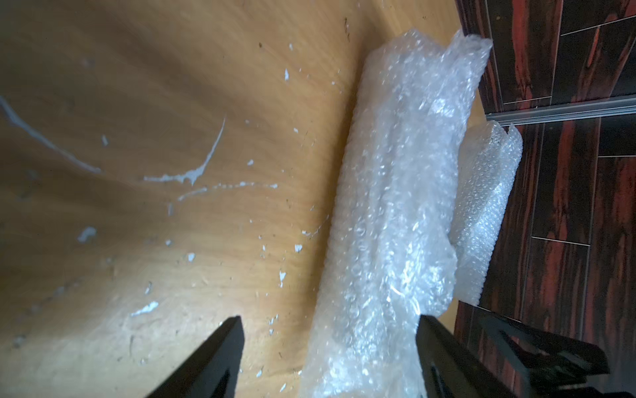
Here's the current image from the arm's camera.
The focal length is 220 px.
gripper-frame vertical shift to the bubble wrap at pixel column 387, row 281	1.6 inches down
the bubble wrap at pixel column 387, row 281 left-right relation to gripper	right
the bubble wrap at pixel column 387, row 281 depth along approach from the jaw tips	2.5 inches
